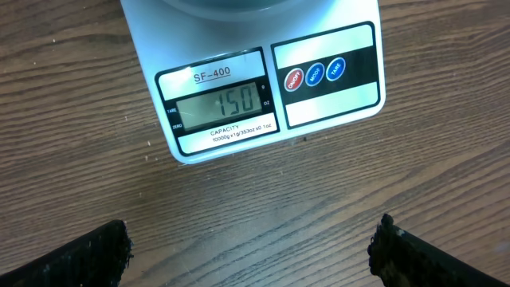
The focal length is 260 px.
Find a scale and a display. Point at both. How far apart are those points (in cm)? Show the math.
Scale: at (263, 68), depth ≈ 16.2 cm
Display: at (233, 103), depth ≈ 16.6 cm
Offset in the image plane ≈ 2.9 cm
Depth offset = 16.6 − 16.2 = 0.4 cm
Straight-line distance = √(offset in the image plane² + depth offset²) = √(2.9² + 0.4²) = 2.9 cm
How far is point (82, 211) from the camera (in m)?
0.185
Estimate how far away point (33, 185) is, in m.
0.179
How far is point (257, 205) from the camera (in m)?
0.198
